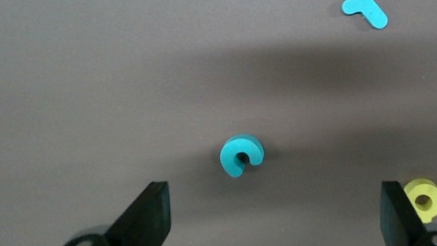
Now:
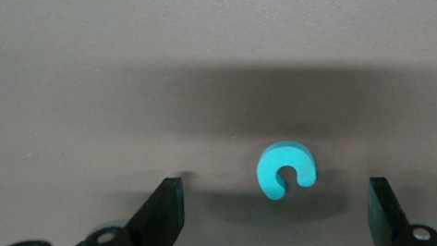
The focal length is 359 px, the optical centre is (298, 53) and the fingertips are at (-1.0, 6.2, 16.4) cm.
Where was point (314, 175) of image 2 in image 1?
[261, 156]
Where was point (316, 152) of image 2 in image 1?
[262, 139]
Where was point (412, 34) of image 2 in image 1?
[319, 39]
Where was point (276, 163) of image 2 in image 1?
[234, 150]
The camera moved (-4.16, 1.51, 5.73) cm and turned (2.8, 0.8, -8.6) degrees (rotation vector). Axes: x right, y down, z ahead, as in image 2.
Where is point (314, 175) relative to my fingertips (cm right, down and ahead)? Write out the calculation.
Same point in image 1: (261, 156)
Lens distortion: small
Without the rotation = (261, 156) rotated by (-2.8, -0.8, 8.6) degrees = (239, 168)
Shift in x = 239 - 314 = -75 px
Pixels from centre = 239 - 298 = -59 px
Depth = (focal length · move right - pixels from centre · move ahead) / shift = (359 · (-4.16) - (-59) · 5.73) / (-75) = (-1493.44 - (-338.07)) / (-75) = -1155.37 / (-75) = 15.4 cm
Right of the camera = (x - centre x) · depth / focal length = (314 - 298) · 15.4 / 359 = 0.7 cm
Down from the camera = (y - centre y) · depth / focal length = (175 - 53) · 15.4 / 359 = 5.2 cm
From the fingertips = (right, down, depth) - fingertips = (0.7, 5.2, 15.4) - (-1.0, 6.2, 16.4) = (1.7, -1.0, -1.0) cm
Between the fingers? maybe
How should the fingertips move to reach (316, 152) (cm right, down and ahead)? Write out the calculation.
Same point in image 1: (262, 139)
Lens distortion: small
Without the rotation = (262, 139) rotated by (-2.8, -0.8, 8.6) degrees = (242, 151)
Shift in x = 242 - 316 = -74 px
Pixels from centre = 242 - 298 = -56 px
Depth = (focal length · move right - pixels from centre · move ahead) / shift = (359 · (-4.16) - (-56) · 5.73) / (-74) = (-1493.44 - (-320.88)) / (-74) = -1172.56 / (-74) = 15.8 cm
Right of the camera = (x - centre x) · depth / focal length = (316 - 298) · 15.8 / 359 = 0.8 cm
Down from the camera = (y - centre y) · depth / focal length = (152 - 53) · 15.8 / 359 = 4.4 cm
From the fingertips = (right, down, depth) - fingertips = (0.8, 4.4, 15.8) - (-1.0, 6.2, 16.4) = (1.8, -1.8, -0.6) cm
Between the fingers? no
